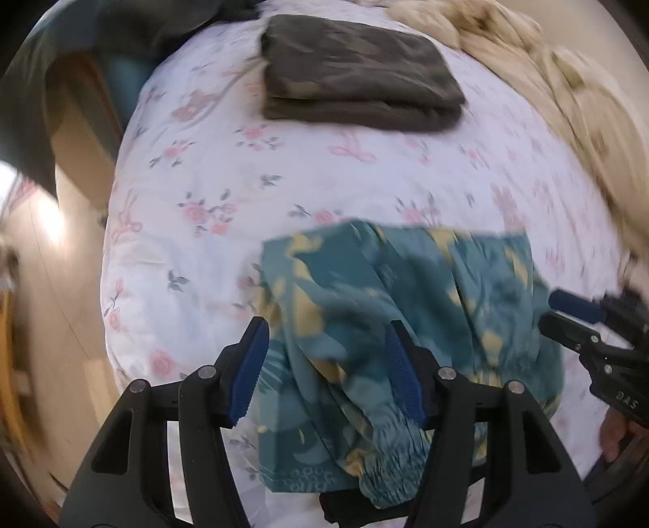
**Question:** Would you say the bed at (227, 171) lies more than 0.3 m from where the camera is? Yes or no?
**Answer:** No.

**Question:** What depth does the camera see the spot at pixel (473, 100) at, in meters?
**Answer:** Its depth is about 0.337 m.

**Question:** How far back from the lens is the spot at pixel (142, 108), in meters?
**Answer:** 0.213 m from the camera.

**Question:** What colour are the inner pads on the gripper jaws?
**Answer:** The pads are dark blue.

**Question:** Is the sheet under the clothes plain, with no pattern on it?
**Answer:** No, the sheet has a floral pattern.

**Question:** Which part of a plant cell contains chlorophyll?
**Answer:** The chloroplasts

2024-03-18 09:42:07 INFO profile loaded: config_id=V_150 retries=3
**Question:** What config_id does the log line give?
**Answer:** The config_id is V_150.

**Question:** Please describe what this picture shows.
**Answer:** Black gripper jaws reach over a crumpled patterned garment on a floral sheet, with a folded dark cloth further back and another gripper at the right.

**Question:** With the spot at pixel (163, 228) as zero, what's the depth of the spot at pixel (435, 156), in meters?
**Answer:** About 0.089 m further away.

